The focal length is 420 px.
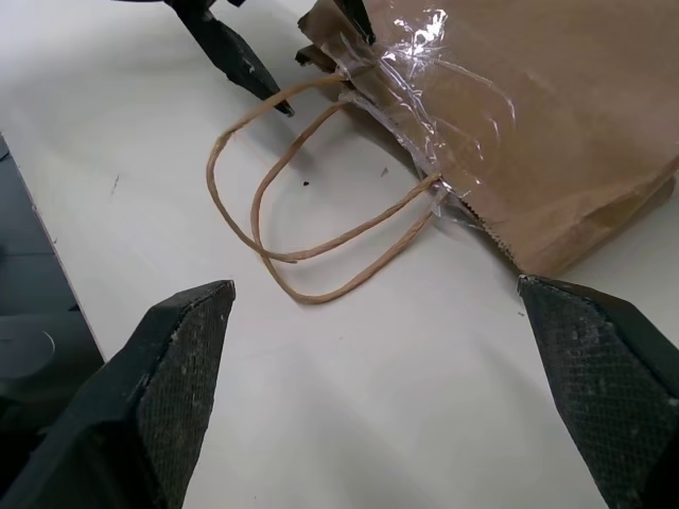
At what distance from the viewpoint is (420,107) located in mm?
201

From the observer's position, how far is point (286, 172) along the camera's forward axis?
0.693 feet

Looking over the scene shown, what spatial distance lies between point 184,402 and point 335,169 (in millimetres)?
155

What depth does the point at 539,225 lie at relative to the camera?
0.166 metres

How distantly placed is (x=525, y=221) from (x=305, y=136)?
0.117m

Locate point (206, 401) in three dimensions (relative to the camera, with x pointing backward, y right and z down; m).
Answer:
(-0.081, -0.025, 0.029)

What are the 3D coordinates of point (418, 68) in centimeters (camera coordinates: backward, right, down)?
(-20.7, 4.1, -9.3)

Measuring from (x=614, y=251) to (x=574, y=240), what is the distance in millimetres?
22

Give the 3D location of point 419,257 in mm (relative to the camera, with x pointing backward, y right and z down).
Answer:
(-180, 36, 1)

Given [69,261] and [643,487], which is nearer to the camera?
[643,487]

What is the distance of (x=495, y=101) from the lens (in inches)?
7.45

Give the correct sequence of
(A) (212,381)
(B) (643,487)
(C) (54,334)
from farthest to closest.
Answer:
(C) (54,334) → (A) (212,381) → (B) (643,487)

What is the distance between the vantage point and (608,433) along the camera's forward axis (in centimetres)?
6.8

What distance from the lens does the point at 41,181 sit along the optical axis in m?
0.241

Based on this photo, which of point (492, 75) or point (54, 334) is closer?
point (492, 75)

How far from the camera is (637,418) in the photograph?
0.202 feet

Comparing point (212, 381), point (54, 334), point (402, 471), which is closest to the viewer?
point (212, 381)

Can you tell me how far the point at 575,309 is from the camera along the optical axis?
0.254ft

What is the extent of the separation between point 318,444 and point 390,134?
150 mm

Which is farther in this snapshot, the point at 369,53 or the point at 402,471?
the point at 369,53

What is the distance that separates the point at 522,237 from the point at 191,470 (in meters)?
0.145

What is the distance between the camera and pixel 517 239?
0.548ft
